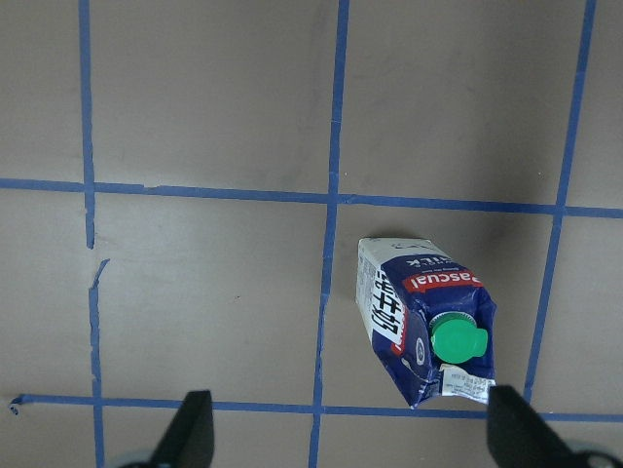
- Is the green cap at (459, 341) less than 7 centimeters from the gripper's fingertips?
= no
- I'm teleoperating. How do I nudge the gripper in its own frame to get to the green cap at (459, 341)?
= 8.2 centimeters to the right, then 2.6 centimeters down, then 13.0 centimeters forward
